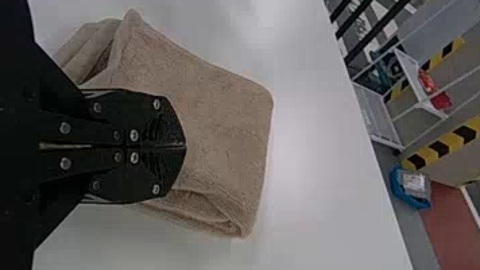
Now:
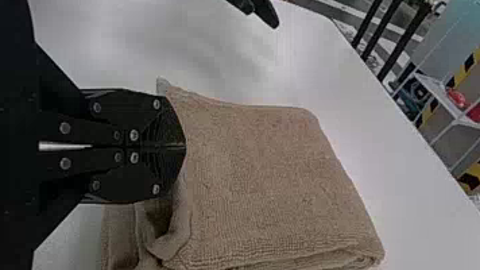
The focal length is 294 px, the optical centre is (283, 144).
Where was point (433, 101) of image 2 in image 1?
[405, 81]
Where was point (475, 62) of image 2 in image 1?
[452, 51]
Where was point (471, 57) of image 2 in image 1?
[450, 44]
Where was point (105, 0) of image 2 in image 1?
out of view
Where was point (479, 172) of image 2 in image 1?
[426, 155]
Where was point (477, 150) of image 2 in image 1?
[431, 135]
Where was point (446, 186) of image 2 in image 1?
[368, 171]
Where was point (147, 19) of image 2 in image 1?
out of view
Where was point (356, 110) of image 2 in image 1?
[307, 83]
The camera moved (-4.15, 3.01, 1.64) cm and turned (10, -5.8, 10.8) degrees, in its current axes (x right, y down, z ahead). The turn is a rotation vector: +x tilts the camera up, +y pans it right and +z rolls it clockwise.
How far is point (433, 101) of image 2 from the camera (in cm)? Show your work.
Match in image 1: (405, 81)
Lens distortion: small
With the camera's turn undone = (405, 81) rotated by (-10, 5.8, -10.8) degrees = (428, 107)
Shift in y = 107 - 101 = 6 px, too small to triangulate
Depth by eye ~ 236.5 cm
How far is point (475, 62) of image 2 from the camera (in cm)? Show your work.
Match in image 1: (452, 51)
Lens distortion: small
With the camera's turn undone = (452, 51) rotated by (-10, 5.8, -10.8) degrees = (468, 68)
Shift in x = 468 - 475 = -7 px, too small to triangulate
Depth by eye ~ 209.7 cm
